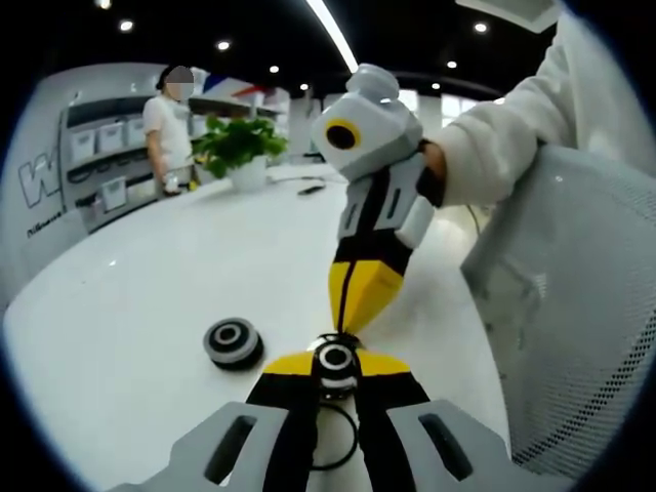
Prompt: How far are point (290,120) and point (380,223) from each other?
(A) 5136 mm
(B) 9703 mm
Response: (A) 5136 mm

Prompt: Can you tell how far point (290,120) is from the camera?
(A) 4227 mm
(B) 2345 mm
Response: (A) 4227 mm

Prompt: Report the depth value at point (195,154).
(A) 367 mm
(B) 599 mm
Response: (B) 599 mm

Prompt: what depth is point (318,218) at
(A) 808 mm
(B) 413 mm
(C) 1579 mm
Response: (B) 413 mm

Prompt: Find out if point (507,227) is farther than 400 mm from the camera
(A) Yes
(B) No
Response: (B) No

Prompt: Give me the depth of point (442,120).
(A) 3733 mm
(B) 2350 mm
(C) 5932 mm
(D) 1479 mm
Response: (A) 3733 mm

